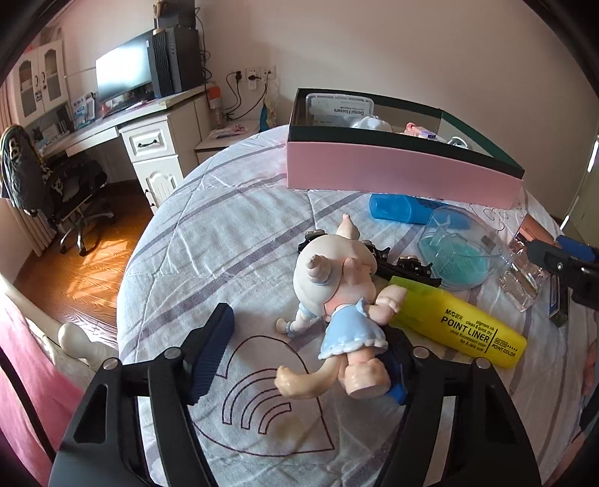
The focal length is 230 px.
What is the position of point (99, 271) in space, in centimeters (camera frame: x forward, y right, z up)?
(100.4, -116.5, -14.4)

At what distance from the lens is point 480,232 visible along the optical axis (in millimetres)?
162

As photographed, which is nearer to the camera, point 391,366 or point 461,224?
point 391,366

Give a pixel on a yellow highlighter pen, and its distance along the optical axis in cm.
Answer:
(460, 326), 9.1 cm

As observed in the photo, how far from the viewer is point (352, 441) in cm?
7.0

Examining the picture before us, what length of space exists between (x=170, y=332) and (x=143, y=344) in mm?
20

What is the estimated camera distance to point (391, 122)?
34.6 cm

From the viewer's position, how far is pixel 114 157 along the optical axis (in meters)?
1.410

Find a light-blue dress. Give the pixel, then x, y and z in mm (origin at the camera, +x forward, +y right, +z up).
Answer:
[353, 329], at (78, 21, -30)

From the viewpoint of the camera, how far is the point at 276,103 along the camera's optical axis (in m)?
1.161

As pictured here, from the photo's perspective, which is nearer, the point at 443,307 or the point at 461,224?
the point at 443,307

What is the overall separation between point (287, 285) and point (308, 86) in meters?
1.325

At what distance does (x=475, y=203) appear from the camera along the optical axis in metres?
0.196

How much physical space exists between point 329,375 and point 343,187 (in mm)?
165

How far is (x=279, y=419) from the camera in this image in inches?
3.12

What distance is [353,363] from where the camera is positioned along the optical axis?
0.072 m

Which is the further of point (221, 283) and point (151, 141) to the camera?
point (151, 141)

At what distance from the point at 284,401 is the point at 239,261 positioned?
87mm

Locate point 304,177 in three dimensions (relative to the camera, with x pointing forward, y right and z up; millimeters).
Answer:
(195, 8, 61)
